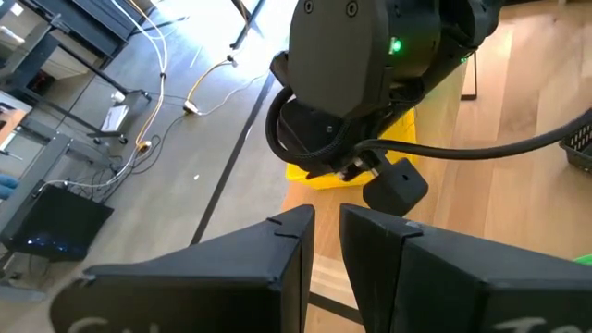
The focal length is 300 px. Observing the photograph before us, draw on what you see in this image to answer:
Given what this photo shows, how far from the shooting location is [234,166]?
6.589ft

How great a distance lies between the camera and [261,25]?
9.255ft

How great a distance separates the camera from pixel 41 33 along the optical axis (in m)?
2.36

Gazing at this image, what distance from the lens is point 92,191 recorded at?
2.48 meters

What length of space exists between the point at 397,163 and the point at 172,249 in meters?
1.90

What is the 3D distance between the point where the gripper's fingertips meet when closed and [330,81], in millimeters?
94

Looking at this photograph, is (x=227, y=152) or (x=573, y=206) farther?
(x=227, y=152)

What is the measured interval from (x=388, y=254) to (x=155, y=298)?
50 mm

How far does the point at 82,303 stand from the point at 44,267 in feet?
10.26

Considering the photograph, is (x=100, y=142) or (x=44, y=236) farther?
(x=100, y=142)

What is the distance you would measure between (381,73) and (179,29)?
417.3 centimetres

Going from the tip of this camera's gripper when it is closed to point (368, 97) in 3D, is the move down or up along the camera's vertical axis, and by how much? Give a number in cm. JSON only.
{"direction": "up", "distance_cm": 5.7}

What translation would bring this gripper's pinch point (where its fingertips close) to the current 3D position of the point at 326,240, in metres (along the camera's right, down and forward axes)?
(0.025, 0.071, 0.263)

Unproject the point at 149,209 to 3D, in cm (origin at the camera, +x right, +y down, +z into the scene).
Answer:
(-109.0, 29.9, 218.2)

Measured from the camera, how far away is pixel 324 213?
0.39 m

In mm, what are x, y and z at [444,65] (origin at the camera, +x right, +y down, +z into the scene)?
(99, -70, 202)

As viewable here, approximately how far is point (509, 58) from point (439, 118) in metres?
0.30

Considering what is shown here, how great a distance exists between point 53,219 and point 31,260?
768 millimetres

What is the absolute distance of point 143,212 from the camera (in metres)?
2.20

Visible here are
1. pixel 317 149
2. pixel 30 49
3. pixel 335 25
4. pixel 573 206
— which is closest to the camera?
pixel 335 25

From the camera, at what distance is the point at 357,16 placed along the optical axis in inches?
5.82

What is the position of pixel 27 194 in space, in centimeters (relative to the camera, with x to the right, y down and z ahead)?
(-190.4, 18.3, 207.9)

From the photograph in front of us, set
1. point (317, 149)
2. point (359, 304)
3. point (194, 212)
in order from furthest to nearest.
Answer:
point (194, 212)
point (317, 149)
point (359, 304)

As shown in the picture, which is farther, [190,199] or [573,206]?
[190,199]

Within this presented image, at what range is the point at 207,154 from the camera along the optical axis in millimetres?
2200

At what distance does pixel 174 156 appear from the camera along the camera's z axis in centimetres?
238.2

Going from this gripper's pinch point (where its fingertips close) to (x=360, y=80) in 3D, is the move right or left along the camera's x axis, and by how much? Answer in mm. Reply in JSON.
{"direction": "right", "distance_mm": 23}
